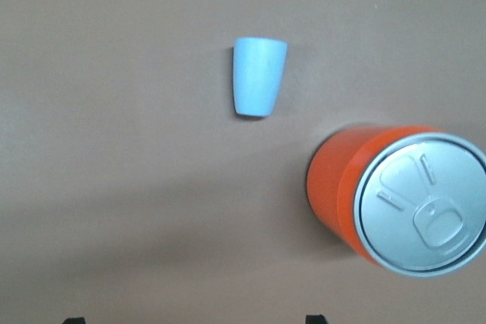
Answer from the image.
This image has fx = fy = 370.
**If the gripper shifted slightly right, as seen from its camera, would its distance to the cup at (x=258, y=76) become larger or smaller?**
smaller

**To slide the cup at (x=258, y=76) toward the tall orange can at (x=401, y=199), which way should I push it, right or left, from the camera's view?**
right

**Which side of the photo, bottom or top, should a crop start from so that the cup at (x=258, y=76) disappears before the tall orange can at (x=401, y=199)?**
top

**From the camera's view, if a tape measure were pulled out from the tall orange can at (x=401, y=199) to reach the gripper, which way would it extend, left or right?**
left

